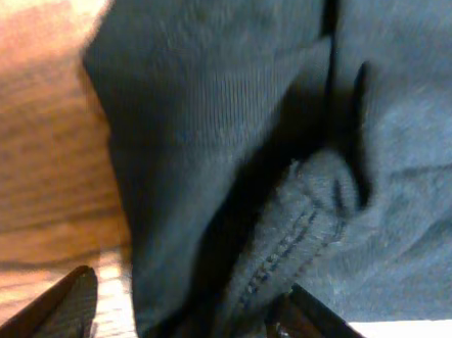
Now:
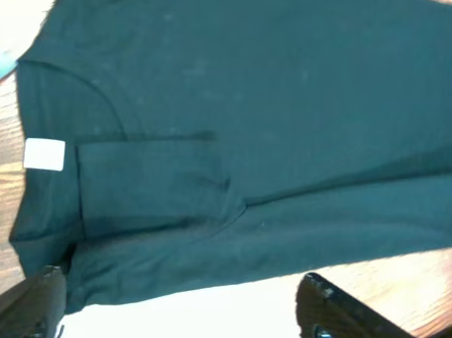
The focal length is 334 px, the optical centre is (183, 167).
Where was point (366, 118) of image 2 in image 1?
out of view
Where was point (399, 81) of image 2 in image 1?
out of view
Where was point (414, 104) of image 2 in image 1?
out of view
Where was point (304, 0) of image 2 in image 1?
out of view
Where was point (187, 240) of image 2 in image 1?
out of view
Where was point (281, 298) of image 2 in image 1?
out of view
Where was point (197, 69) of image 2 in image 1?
out of view
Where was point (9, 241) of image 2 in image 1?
out of view
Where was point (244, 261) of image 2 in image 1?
out of view
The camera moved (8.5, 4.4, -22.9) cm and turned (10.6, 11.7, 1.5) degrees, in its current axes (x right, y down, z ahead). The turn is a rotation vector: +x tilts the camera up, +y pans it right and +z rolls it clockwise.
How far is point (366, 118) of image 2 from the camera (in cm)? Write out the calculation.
Match in image 1: out of view, so can't triangulate
Depth by eye ≈ 43.3 cm
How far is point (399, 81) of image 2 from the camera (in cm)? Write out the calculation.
Match in image 1: out of view, so can't triangulate
Depth by eye ≈ 44.7 cm
